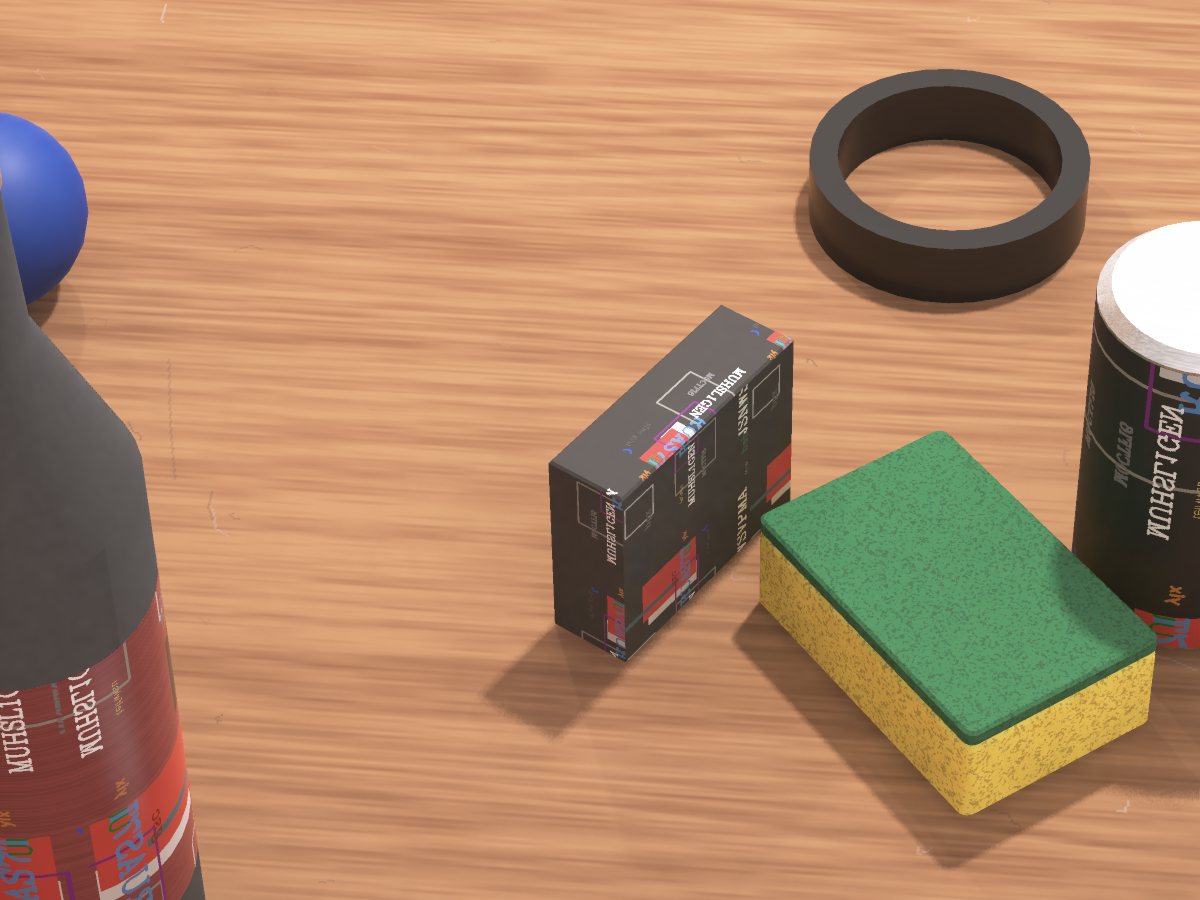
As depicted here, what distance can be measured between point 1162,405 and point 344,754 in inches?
10.36

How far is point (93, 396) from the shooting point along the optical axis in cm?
95.3

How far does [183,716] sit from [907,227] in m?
0.299

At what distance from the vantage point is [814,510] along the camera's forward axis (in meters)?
1.159

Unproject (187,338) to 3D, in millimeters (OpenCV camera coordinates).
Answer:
(-137, -37, 1276)

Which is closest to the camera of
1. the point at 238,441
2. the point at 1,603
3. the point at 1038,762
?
the point at 1,603

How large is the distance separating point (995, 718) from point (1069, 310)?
22.2 centimetres

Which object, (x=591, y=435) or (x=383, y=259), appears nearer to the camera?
(x=591, y=435)

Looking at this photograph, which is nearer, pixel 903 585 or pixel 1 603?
pixel 1 603

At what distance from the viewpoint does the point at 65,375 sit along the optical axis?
939mm

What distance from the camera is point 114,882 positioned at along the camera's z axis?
102.3 cm

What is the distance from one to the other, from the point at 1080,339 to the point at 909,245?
0.065m

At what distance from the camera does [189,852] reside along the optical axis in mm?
1053

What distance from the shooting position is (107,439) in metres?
0.951

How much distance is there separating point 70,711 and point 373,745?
0.613 feet

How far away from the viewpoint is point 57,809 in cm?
99.5

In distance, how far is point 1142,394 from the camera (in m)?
1.098

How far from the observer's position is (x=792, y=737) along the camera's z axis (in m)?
1.145

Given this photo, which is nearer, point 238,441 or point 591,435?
point 591,435

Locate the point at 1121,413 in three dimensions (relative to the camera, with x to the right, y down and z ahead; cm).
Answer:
(15.1, -1.1, 111.0)

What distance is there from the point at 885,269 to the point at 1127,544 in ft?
0.577

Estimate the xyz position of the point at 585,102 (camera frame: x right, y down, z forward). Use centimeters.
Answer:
(-0.5, -12.3, 136.1)

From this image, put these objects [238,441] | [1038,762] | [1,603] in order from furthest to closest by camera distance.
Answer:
1. [238,441]
2. [1038,762]
3. [1,603]
